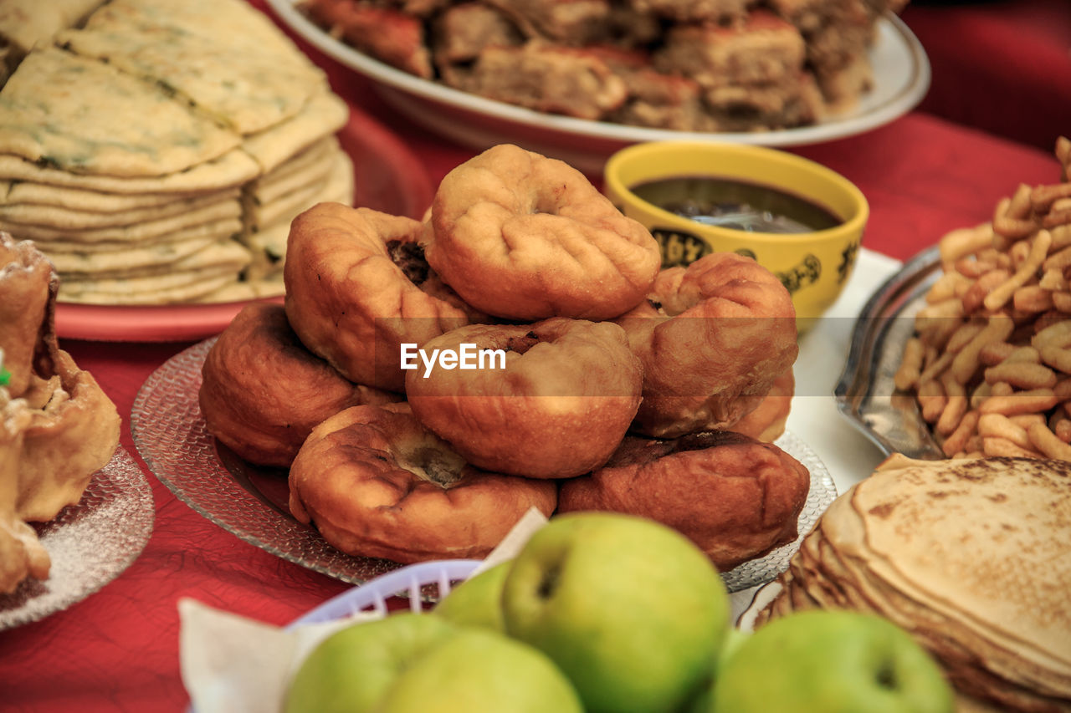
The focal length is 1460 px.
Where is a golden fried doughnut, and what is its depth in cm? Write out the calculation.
Position in the image: (404, 489)
Edges: (290, 465), (547, 515)
Size in the image = √((547 − 290)² + (515 − 465)²) = 262 px
Actual size ≈ 8.8 cm
Depth = focal length × actual size ÷ size in the image = 1460 × 8.8 ÷ 262 = 49.0 cm
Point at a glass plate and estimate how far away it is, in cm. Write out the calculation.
Position in the image: (270, 488)
Edges: (141, 456), (795, 542)
Size in the image = √((795 − 141)² + (542 − 456)²) = 660 px
Actual size ≈ 23.9 cm
Depth = focal length × actual size ÷ size in the image = 1460 × 23.9 ÷ 660 = 52.9 cm
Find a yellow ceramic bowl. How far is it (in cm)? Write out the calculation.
Position in the image: (772, 251)
Edges: (607, 163), (856, 251)
Size in the image = √((856 − 607)² + (251 − 163)²) = 264 px
Actual size ≈ 12.3 cm
Depth = focal length × actual size ÷ size in the image = 1460 × 12.3 ÷ 264 = 68.0 cm
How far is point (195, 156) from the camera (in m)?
0.68
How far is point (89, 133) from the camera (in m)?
0.67
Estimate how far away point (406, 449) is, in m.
0.53
